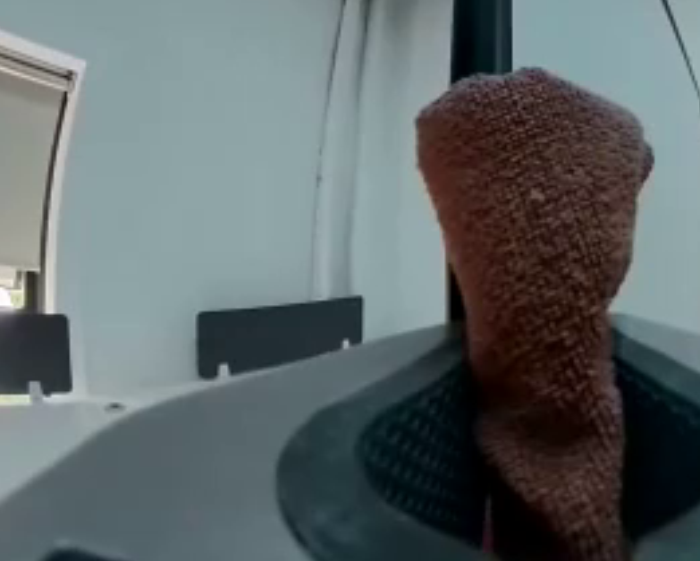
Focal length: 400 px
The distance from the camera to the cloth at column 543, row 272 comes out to 7.6 centimeters.
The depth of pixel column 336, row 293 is 210.5 centimeters.
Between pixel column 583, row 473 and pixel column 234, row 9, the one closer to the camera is pixel column 583, row 473.
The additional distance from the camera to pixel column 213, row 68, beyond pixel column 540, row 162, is 151.1 centimeters.
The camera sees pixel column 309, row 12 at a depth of 181.5 centimeters.
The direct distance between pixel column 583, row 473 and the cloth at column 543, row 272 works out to 4.9 centimeters.
